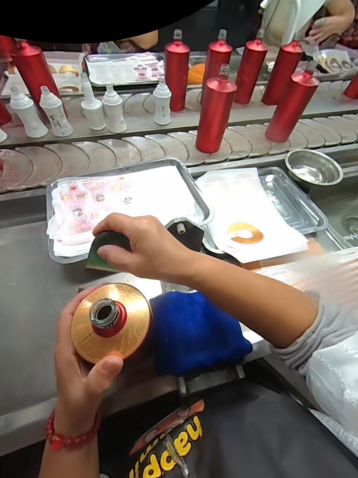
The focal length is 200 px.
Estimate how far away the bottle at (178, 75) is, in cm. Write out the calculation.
Edge pixels: (177, 28), (176, 112)
Real size ≈ 30.1 cm
Size in the image = √((177 - 176)² + (112 - 28)²) = 84 px
Distance from the camera = focal length × real size / size in the image = 200 × 30.1 / 84 = 71.7 cm
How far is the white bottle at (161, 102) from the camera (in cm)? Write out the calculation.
Edge pixels: (161, 78), (161, 125)
Real size ≈ 15.9 cm
Size in the image = 125 - 78 = 47 px
Distance from the camera = focal length × real size / size in the image = 200 × 15.9 / 47 = 67.7 cm
